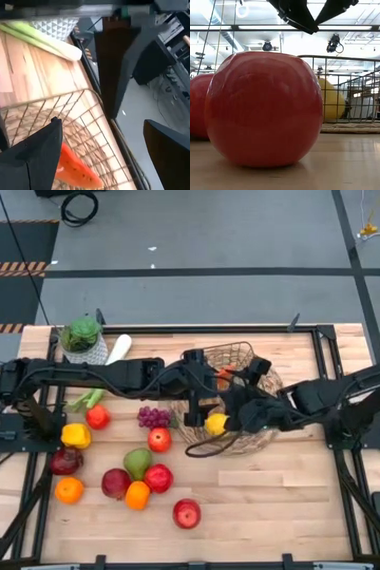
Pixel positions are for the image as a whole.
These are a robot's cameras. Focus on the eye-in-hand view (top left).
Q: Please find the distance between the leek at pixel (40, 37) and the gripper's fingertips. In cm, please. Roughly is fine.
A: 44
